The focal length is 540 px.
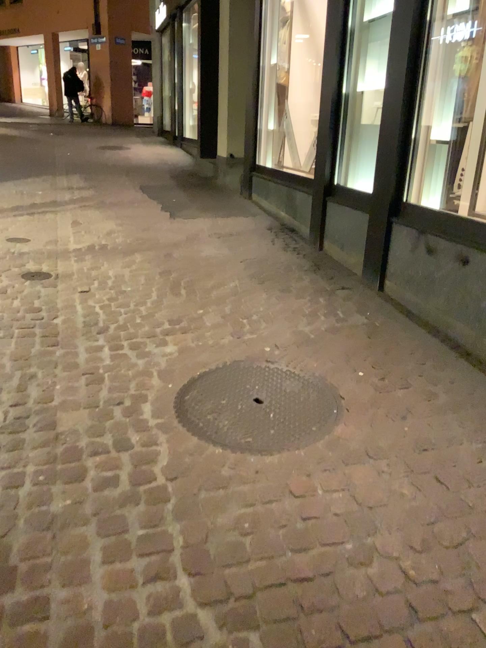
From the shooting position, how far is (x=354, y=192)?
4.08 m

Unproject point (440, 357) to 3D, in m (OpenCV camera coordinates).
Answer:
(1.03, 0.21, 2.79)

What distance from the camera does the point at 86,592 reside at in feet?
4.79

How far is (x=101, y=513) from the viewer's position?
1.72 metres

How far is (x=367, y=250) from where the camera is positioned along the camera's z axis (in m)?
3.77

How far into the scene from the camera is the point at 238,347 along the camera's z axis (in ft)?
9.28

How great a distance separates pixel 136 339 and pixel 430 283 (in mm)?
1681

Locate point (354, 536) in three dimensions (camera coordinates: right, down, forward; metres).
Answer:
(0.34, 0.67, 1.65)

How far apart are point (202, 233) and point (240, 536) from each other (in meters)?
3.57

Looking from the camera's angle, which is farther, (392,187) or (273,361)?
(392,187)

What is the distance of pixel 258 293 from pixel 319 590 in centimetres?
225

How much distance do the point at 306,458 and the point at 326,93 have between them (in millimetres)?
3208

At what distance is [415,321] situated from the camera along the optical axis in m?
3.18

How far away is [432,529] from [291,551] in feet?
1.51

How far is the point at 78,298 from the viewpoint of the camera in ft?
11.0

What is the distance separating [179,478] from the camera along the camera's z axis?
1882mm

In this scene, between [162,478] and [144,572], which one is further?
[162,478]

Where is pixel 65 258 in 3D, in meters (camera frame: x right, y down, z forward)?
(-1.34, -0.45, 4.09)

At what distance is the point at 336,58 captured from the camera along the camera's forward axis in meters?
4.09

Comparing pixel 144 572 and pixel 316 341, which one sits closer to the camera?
pixel 144 572

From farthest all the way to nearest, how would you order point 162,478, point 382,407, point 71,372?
point 71,372, point 382,407, point 162,478

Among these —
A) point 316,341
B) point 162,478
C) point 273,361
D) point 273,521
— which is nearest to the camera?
point 273,521

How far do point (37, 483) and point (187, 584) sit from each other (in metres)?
0.67
